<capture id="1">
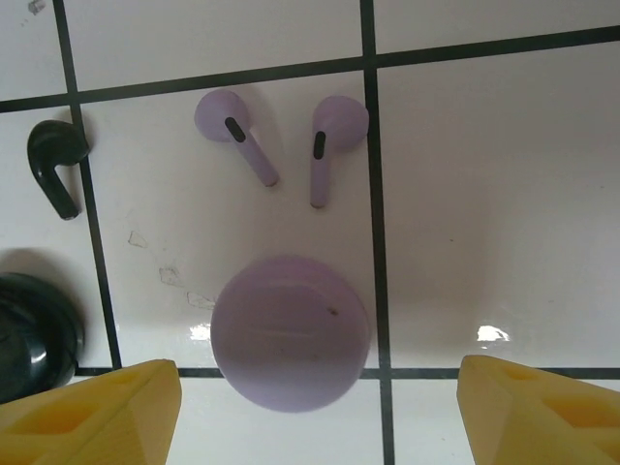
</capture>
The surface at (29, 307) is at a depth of 5.2 inches.
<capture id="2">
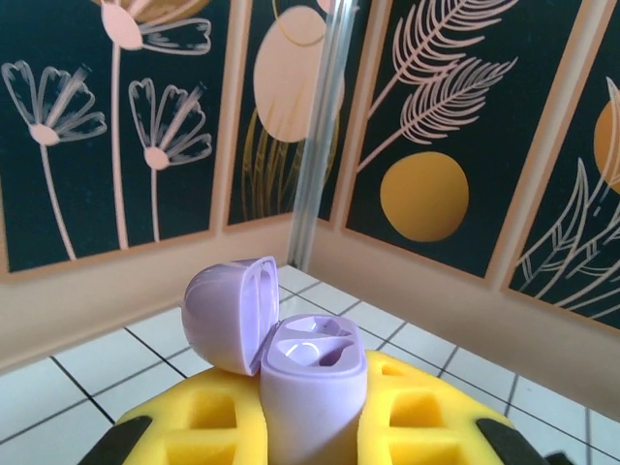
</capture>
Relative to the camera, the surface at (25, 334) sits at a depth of 19.2 inches.
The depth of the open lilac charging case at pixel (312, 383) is 2.5 inches.
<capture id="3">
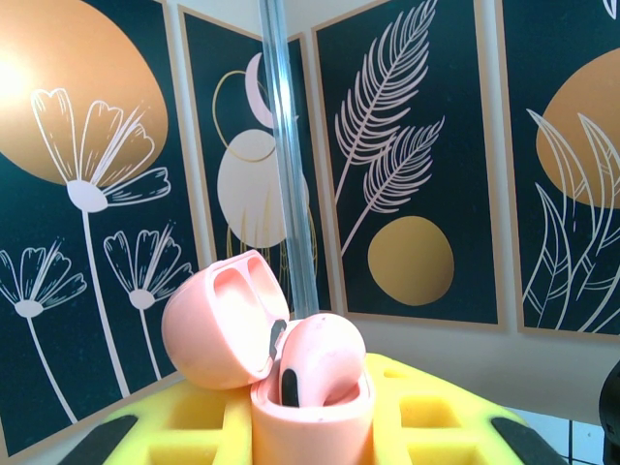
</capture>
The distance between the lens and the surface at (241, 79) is 31.0 inches.
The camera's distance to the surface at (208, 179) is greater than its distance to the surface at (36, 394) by 9.3 inches.
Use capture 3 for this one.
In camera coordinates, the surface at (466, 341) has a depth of 28.2 inches.
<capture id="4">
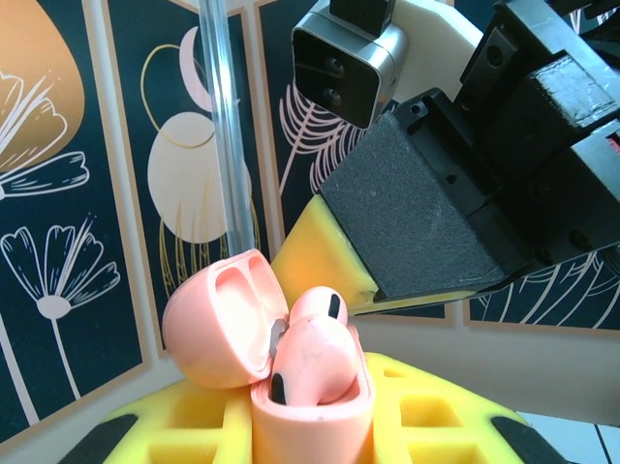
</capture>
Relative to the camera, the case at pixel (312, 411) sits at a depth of 2.3 inches.
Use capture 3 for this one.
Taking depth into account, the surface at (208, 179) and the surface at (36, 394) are 16.2 inches apart.
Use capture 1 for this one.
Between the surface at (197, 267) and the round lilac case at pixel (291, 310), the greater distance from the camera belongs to the surface at (197, 267).
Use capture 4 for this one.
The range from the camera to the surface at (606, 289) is 22.2 inches.
